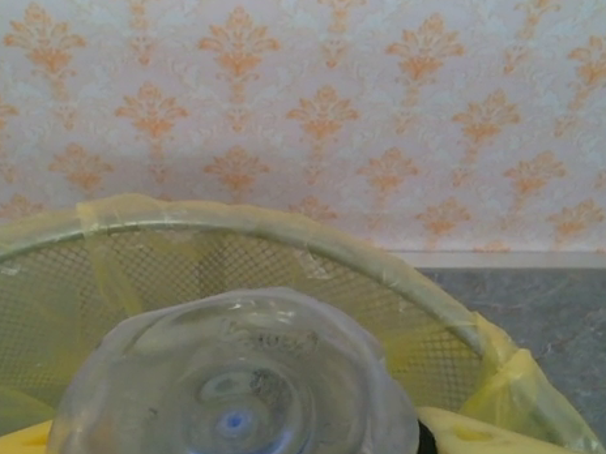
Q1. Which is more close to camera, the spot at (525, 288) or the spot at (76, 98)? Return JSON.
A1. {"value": "spot at (76, 98)"}

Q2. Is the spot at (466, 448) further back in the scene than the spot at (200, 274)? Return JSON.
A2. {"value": false}

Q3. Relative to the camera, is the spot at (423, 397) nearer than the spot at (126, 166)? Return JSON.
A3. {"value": true}

